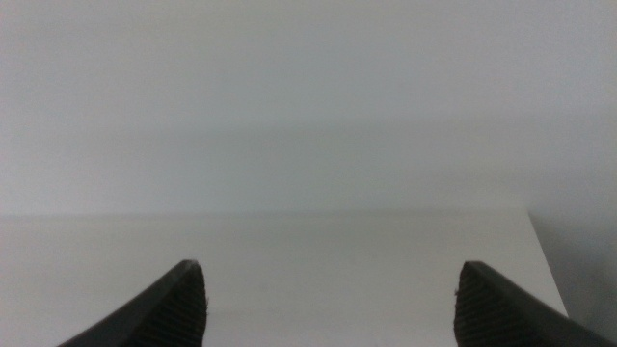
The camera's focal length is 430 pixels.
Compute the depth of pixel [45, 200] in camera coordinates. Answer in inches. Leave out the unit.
29.5
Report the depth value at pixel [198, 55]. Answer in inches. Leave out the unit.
22.4
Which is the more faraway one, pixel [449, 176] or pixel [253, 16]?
pixel [449, 176]
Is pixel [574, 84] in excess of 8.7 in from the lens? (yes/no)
yes
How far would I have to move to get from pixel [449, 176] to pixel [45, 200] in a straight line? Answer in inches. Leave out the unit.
26.2
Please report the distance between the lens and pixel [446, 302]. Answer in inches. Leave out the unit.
21.8
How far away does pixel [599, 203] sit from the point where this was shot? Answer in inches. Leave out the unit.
25.3
